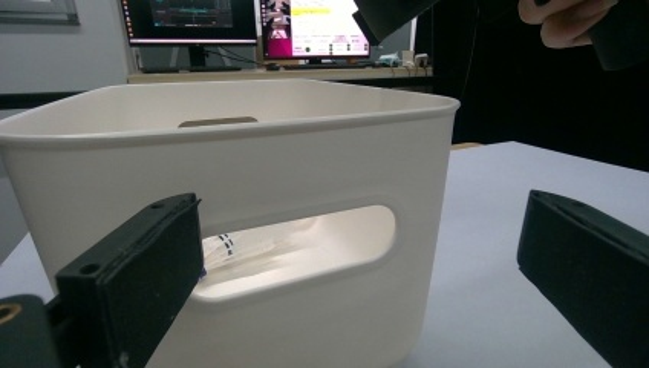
Compute the norm of the vector from the surface at (54, 186) to the surface at (337, 348).
a: 12.8 cm
b: 21.3 cm
Answer: a
Is the surface at (46, 256) at less than 15 cm from the camera?
a: No
b: Yes
Answer: b
Camera-to-surface at (265, 126) range?
a: 2.1 cm
b: 6.1 cm
c: 3.6 cm
d: 10.4 cm
Answer: d
